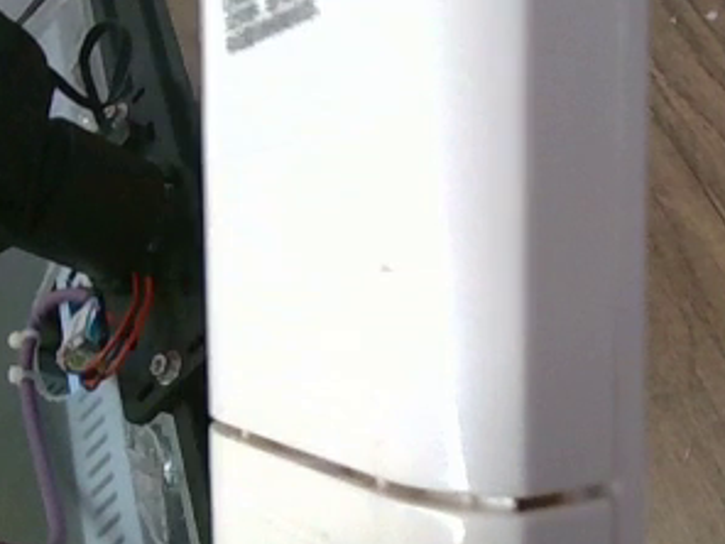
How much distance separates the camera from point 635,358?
7.0 cm

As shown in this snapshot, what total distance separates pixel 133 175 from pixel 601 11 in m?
0.409

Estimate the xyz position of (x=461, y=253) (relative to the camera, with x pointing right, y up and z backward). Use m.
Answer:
(0.007, 0.001, -0.067)

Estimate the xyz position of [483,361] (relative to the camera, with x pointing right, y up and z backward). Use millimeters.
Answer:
(9, -6, -67)

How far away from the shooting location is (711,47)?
11.94 inches

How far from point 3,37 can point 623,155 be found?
385 millimetres

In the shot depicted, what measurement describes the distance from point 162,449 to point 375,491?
0.367 metres

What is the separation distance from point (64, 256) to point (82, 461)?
99 mm

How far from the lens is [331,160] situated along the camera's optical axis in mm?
80

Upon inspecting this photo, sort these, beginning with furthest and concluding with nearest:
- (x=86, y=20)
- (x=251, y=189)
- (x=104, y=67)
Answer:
(x=86, y=20), (x=104, y=67), (x=251, y=189)

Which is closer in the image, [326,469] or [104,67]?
[326,469]

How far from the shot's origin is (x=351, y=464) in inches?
3.15

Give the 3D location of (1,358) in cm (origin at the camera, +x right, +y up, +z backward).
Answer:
(-20.1, -5.0, -56.6)

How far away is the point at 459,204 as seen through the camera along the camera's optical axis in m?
0.067

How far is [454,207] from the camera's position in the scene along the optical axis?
67 mm

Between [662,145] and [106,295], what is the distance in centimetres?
28.9

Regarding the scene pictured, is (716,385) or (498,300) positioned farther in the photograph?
(716,385)

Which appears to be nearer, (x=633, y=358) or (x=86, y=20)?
(x=633, y=358)

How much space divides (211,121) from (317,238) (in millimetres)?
25

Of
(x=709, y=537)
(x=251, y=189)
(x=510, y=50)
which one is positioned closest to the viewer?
(x=510, y=50)

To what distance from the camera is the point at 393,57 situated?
0.234 feet

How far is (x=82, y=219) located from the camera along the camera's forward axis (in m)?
0.440

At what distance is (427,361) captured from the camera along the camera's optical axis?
70mm
